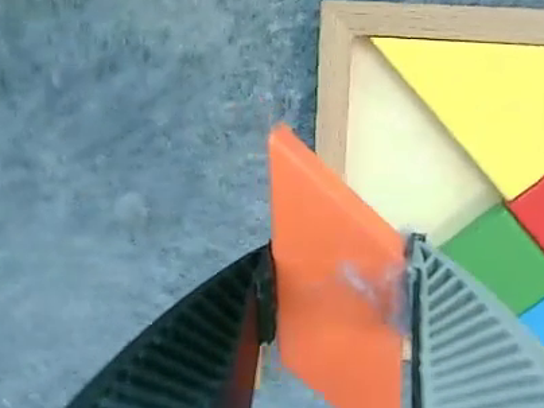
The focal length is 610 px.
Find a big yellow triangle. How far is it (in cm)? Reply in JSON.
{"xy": [520, 107], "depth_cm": 18.6}
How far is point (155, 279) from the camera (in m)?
0.217
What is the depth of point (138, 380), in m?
0.090
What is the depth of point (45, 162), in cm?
20.5
